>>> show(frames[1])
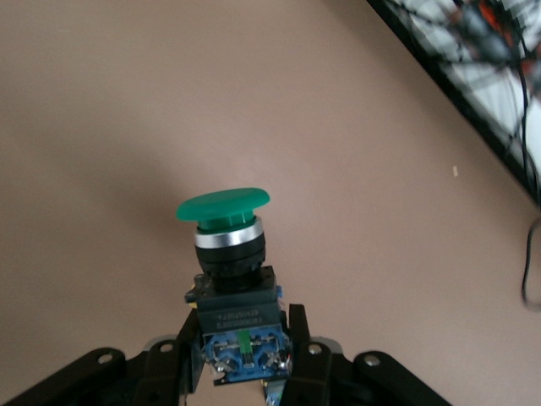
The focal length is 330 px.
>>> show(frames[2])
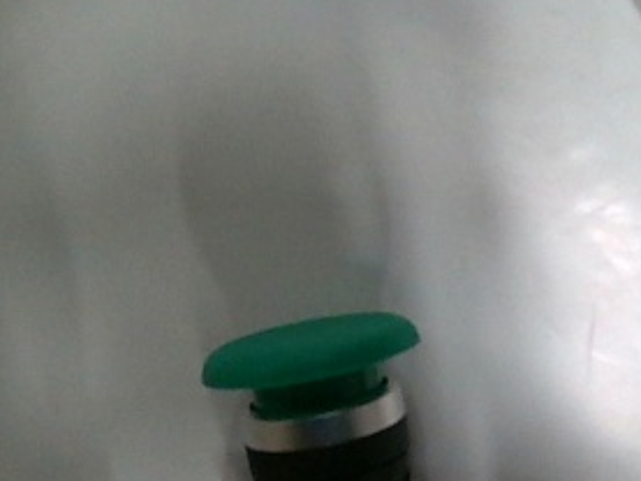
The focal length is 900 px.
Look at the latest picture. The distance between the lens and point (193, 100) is 8 in.
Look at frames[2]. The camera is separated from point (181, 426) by 8 in.
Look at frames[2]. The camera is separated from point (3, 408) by 8 in.
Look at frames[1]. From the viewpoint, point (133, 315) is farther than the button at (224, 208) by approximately 10 in.
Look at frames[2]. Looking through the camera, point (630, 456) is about 8 in away.
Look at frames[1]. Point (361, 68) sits 16 in from the camera.
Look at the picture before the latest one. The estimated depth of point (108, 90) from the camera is 14 in.
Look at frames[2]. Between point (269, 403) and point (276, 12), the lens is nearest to point (269, 403).
